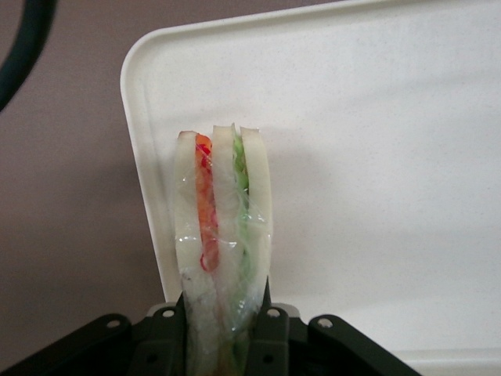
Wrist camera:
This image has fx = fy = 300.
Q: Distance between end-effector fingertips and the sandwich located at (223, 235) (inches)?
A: 1.3 in
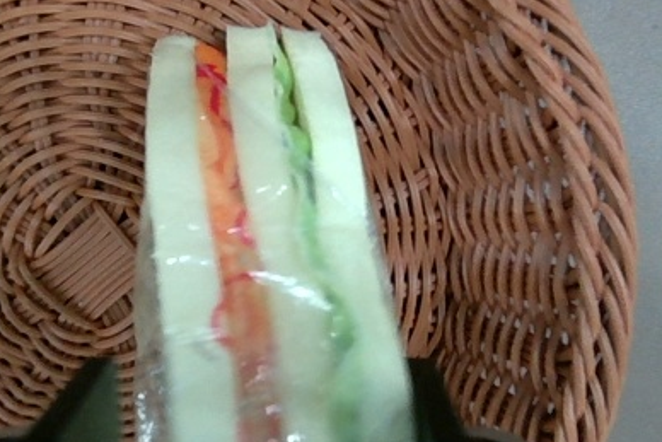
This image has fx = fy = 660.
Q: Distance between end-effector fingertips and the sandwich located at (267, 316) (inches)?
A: 1.7 in
